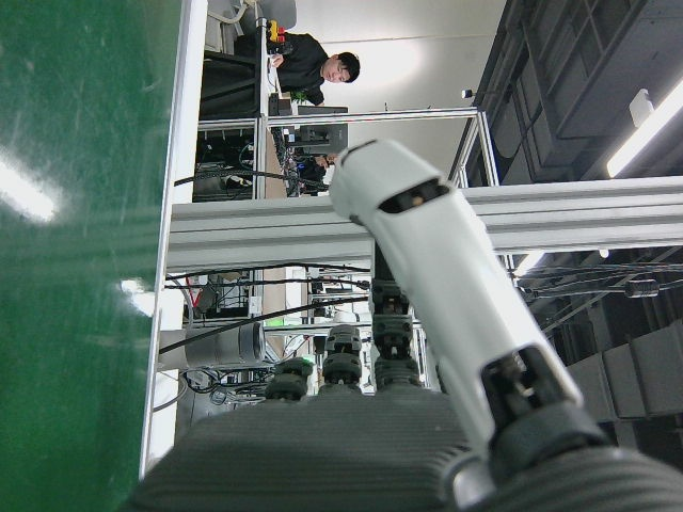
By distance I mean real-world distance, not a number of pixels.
If I drew a straight line from the spot at column 509, row 336 to the spot at column 117, row 364, how long would it be? 19.4 cm.
Give me the range from the camera to the spot at column 375, row 244. 20.5 cm.
Camera distance of the spot at column 152, row 392? 27.7 cm.
Work out how far the spot at column 471, row 373 is from the camera's viewpoint. 10.3 cm.
